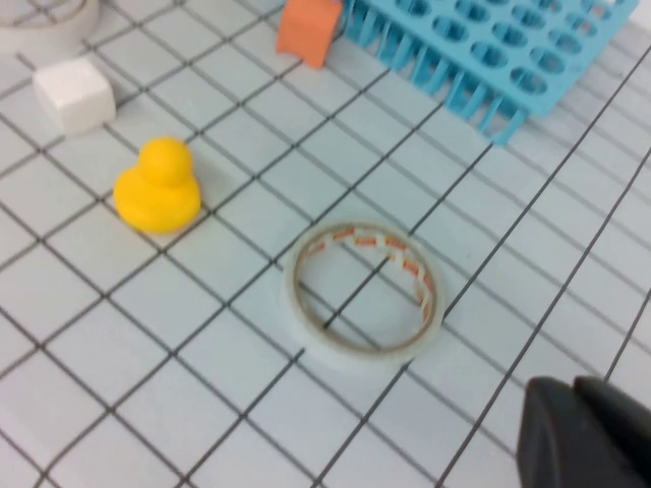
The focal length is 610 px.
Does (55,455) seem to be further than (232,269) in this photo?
No

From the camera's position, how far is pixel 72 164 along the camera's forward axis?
0.36 meters

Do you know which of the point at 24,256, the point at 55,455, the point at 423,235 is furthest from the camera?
the point at 423,235

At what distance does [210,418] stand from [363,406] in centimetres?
8.0

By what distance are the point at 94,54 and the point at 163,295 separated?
184 millimetres

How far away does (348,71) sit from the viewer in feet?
1.50

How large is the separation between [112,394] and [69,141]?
159 mm

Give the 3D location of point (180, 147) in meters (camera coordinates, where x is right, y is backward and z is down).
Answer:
(-0.076, -0.341, -0.057)

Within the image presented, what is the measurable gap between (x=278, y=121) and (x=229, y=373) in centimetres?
18.2

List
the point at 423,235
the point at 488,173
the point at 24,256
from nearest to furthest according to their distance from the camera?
1. the point at 24,256
2. the point at 423,235
3. the point at 488,173

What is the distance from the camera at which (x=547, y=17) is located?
46.5cm

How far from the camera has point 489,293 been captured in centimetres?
38.1

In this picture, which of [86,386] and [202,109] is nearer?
[86,386]

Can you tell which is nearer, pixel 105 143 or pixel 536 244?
pixel 105 143

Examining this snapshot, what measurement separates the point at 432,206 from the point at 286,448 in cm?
18.8

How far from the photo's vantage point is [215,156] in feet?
1.27

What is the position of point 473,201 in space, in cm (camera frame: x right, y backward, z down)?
(10.6, -41.8, -3.3)

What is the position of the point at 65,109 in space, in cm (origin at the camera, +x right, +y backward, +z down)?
(-14.3, -35.1, -8.0)

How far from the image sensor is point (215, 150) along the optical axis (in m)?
0.39

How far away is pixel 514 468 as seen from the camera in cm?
32.6

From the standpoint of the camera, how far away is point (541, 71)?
16.84 inches

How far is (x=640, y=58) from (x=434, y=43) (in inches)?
9.84

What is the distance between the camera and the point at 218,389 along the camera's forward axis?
31.0cm
